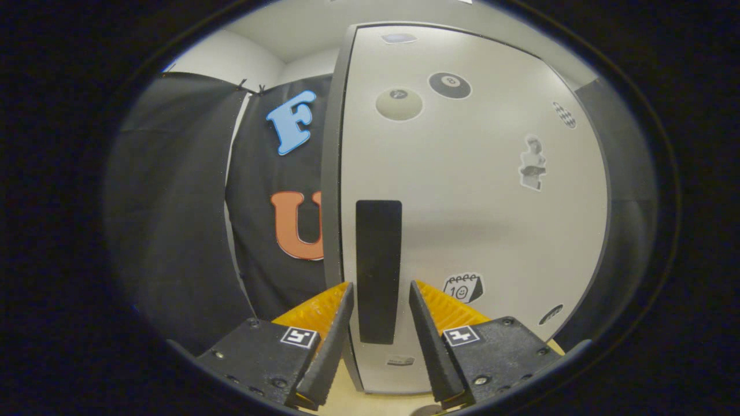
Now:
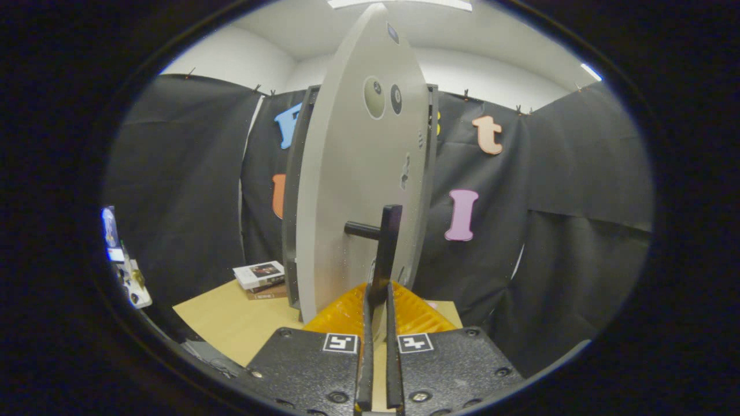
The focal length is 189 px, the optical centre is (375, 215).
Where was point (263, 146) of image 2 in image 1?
[253, 156]
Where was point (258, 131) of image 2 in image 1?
[244, 137]
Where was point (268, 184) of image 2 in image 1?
[266, 207]
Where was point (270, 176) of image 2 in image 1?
[267, 197]
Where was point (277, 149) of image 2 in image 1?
[273, 158]
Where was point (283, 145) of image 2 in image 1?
[282, 151]
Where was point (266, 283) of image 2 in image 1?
hidden
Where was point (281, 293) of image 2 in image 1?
hidden
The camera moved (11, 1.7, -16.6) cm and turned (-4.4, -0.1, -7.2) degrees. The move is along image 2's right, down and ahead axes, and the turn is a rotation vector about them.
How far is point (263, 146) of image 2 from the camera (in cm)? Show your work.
Match in image 1: (253, 156)
Lens distortion: too large to triangulate
Estimated depth: about 83.8 cm
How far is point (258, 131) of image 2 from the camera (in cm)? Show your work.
Match in image 1: (244, 137)
Lens distortion: too large to triangulate
Estimated depth: about 83.3 cm
